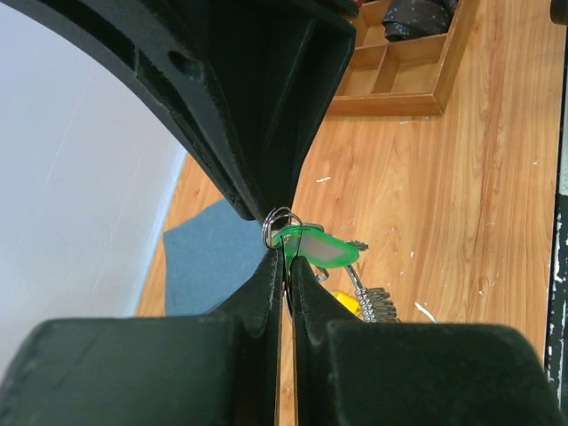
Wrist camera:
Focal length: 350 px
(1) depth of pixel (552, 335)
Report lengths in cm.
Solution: Approximately 32.0 cm.
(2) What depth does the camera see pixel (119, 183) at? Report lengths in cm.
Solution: 73.6 cm, roughly.
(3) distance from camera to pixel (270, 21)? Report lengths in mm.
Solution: It's 105 mm away.
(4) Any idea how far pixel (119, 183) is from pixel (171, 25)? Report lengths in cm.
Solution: They're about 74.9 cm apart.
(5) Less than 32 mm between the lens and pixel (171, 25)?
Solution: no
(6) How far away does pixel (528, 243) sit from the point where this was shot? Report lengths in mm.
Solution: Roughly 354 mm from the viewpoint.
